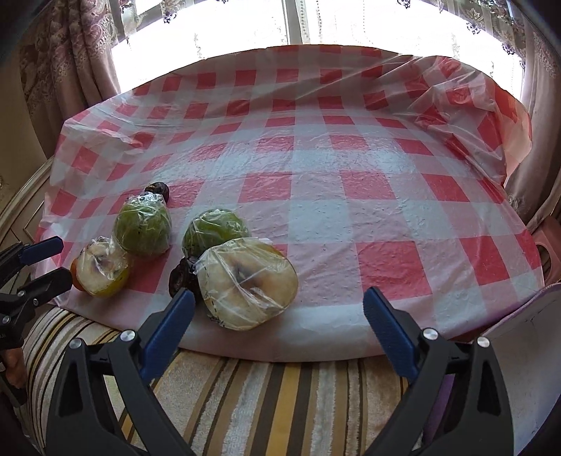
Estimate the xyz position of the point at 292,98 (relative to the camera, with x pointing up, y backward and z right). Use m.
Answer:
(0.326, -0.458, 0.031)

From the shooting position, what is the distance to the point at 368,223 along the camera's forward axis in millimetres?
186

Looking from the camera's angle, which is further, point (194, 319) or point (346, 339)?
point (194, 319)

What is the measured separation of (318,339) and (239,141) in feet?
1.064

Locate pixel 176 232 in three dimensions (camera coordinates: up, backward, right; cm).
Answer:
(-0.1, -20.8, -10.7)

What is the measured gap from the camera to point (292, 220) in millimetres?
199

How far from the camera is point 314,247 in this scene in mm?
175

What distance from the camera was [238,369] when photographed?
118 mm

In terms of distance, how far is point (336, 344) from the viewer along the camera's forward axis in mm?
120

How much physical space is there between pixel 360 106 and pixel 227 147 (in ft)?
1.096

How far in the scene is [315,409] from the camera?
0.301 ft

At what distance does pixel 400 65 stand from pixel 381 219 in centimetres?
46.3

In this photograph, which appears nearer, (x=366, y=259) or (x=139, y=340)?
(x=139, y=340)

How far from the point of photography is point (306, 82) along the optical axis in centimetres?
44.4

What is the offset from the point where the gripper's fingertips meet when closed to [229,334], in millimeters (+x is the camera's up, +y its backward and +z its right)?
(-33, -1, -35)

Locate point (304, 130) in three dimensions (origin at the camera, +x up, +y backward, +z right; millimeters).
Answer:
(174, -344, 43)

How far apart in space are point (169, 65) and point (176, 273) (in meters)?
0.732

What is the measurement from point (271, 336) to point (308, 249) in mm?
77

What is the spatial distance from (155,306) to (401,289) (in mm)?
196

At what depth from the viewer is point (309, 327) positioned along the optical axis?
0.422 feet

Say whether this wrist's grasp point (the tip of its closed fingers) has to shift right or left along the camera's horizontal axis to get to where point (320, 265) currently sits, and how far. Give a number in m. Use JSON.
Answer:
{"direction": "right", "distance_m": 0.030}

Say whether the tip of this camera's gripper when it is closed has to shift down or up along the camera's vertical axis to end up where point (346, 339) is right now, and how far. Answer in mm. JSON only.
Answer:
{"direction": "down", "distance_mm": 32}

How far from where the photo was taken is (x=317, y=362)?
0.410 ft

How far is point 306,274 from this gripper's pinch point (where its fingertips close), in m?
0.036

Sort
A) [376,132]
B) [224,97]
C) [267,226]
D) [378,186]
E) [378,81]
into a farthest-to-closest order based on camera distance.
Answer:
[224,97] > [378,81] > [376,132] > [378,186] > [267,226]

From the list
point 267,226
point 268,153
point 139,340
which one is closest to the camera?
point 139,340

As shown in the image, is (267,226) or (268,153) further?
(268,153)
